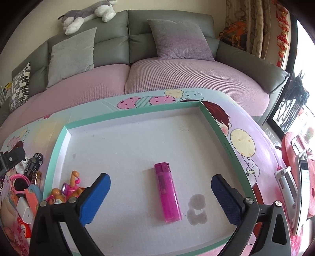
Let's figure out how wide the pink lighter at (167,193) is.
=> 2.0 centimetres
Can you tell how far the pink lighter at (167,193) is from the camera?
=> 13.9 centimetres
